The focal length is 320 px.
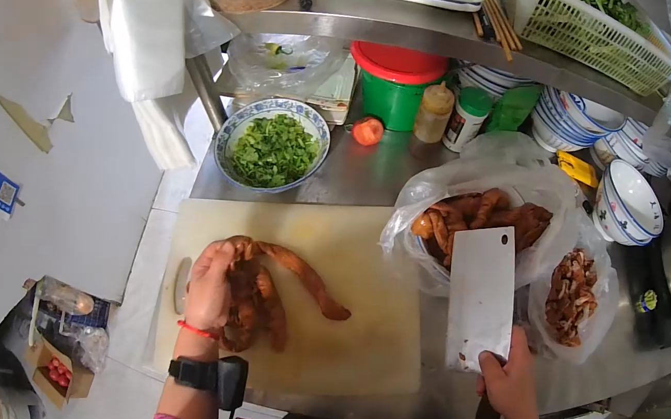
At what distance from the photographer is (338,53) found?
607mm

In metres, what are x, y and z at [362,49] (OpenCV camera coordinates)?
(0.053, -0.301, 0.544)

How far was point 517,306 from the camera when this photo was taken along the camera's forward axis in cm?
47.2

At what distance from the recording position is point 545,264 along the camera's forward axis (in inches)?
13.64

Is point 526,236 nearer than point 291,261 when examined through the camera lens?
Yes

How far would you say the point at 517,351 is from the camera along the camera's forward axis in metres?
0.30

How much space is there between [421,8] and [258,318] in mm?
527

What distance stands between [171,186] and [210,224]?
3.535 feet

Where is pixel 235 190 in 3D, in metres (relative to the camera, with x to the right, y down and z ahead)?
(-0.198, -0.036, 0.613)

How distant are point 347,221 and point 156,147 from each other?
34.4 cm

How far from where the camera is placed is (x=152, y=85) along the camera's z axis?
0.32 m

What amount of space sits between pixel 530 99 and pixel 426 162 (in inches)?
10.56

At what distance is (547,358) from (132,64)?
762 millimetres

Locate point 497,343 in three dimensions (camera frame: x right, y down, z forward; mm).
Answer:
(199, 166, 328)

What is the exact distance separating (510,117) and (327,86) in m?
0.39

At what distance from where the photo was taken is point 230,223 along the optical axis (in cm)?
54.8

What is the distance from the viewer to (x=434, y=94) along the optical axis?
494mm

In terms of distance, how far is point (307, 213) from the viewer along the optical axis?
1.850ft

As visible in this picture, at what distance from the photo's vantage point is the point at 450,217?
44.6 cm
